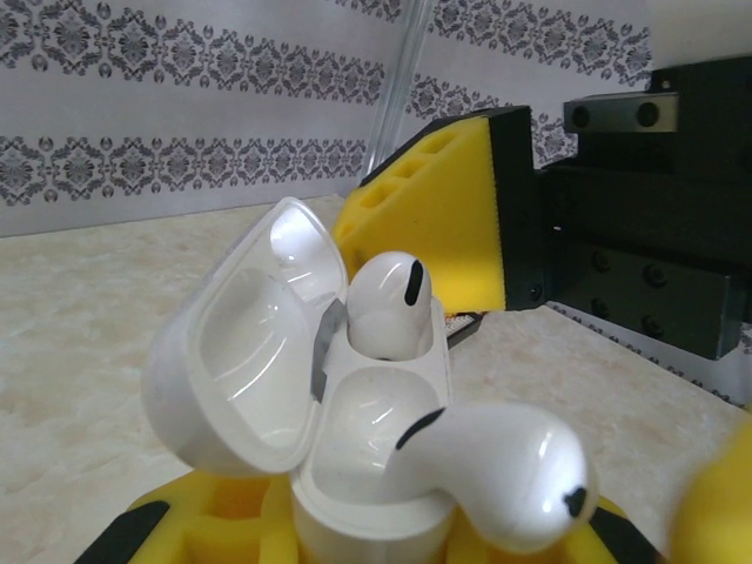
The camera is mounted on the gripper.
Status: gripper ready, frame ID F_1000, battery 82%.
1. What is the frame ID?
The frame ID is F_1000.
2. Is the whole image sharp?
No, the yellow shape at the lower right edge is blurred.
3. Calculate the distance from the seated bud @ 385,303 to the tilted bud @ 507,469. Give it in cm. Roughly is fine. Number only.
4
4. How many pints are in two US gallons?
There are 16 US pints in two US gallons.
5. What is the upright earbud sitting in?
It is sitting in a slot of the open white case.
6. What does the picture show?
An open white earbud case with two white earbuds is seen between yellow and black gripper parts, above a beige marbled surface with patterned wall tiles behind.
